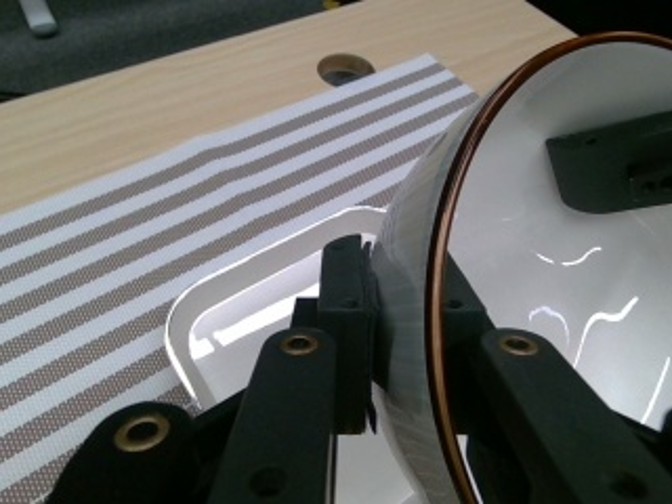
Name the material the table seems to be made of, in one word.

Wood

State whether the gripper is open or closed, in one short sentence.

The gripper is closed on the rim of a bowl.

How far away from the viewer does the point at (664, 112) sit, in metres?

0.096

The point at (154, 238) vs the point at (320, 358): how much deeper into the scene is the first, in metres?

0.208

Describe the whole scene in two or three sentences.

A dark gripper is holding the brown rim of a shiny, light-colored bowl. Below it, a white dish with rounded corners sits on a gray-and-white striped mat. The mat lies on a light wooden table with a round hole in it, and a dark floor is visible beyond.

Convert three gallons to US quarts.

12 quarts

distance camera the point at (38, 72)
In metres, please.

1.268

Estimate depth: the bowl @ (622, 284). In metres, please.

0.138

